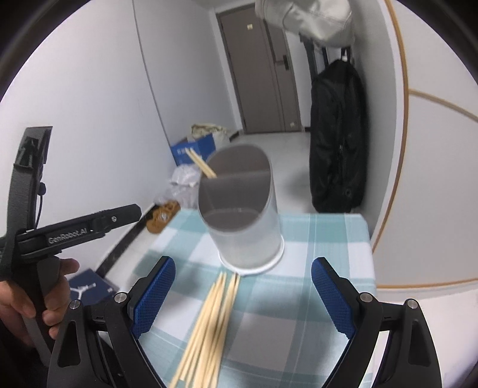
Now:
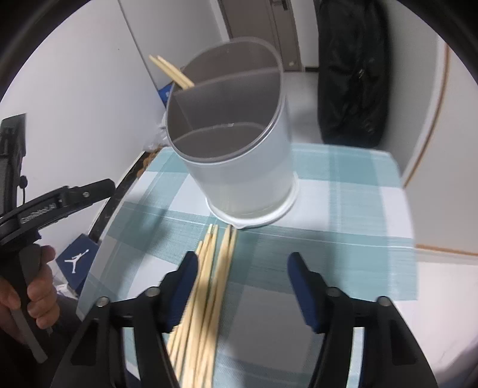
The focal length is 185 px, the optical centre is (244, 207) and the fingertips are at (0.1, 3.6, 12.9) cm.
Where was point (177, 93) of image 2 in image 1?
[204, 180]
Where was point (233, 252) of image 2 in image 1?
[237, 291]
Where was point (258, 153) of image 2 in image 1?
[256, 228]
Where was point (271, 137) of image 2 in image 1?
[264, 218]
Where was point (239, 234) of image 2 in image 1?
[242, 279]
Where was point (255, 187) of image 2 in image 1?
[253, 248]
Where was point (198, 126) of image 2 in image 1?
[217, 207]
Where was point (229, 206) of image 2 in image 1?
[236, 260]
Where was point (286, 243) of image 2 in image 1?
[275, 285]
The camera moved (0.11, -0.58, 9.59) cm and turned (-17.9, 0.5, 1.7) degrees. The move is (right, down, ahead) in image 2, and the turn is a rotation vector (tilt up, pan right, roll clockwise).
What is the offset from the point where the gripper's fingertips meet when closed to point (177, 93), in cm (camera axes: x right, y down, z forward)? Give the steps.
Match in image 1: (204, 180)
Lens distortion: too large to triangulate
Depth by eye ≈ 15.0 cm
Right of the camera ≈ -6.7 cm
Down from the camera ≈ -11.4 cm
From the fingertips = (right, down, depth) - fingertips = (-6.7, -11.4, 15.0) - (0.1, 3.6, 12.9) = (-6.8, -15.0, 2.1) cm
Between the fingers? no
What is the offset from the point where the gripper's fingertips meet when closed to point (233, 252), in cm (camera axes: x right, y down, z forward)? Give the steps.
Match in image 1: (237, 291)
Lens distortion: too large to triangulate
Depth by eye ≈ 19.6 cm
Right of the camera = (x - centre x) × depth / focal length = (233 - 244) × 19.6 / 185 = -1.2 cm
Down from the camera = (y - centre y) × depth / focal length = (252 - 207) × 19.6 / 185 = 4.8 cm
From the fingertips = (right, down, depth) - fingertips = (-1.2, 4.8, 19.6) - (0.1, 3.6, 12.9) = (-1.3, 1.2, 6.7) cm
Between the fingers? no
